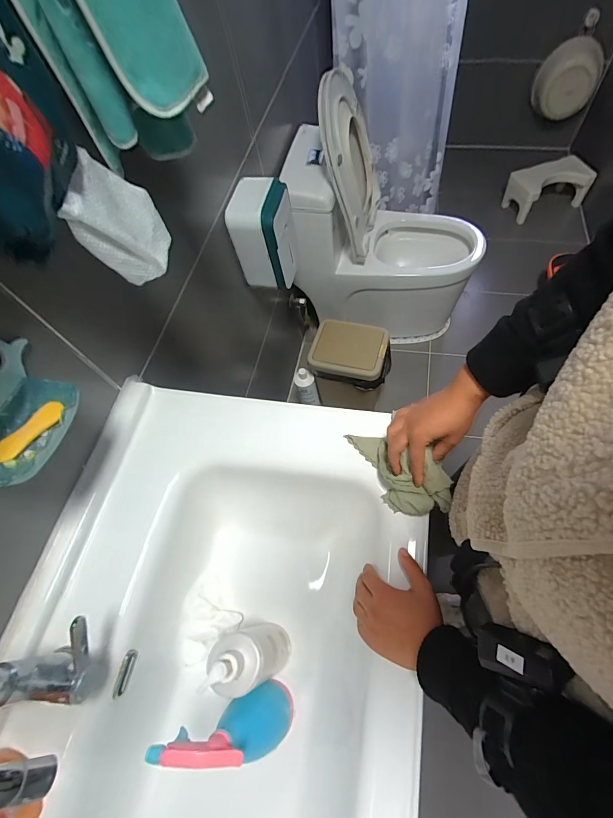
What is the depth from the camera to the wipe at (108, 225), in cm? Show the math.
Edges: (68, 187), (168, 259)
Real size across the view ≈ 13.7 cm
Apparent size = sqrt((168 - 68)^2 + (259 - 187)^2) = 123 px
Focal length ≈ 350 px
Distance from the camera = focal length * real size / apparent size = 350 * 13.7 / 123 = 39.0 cm
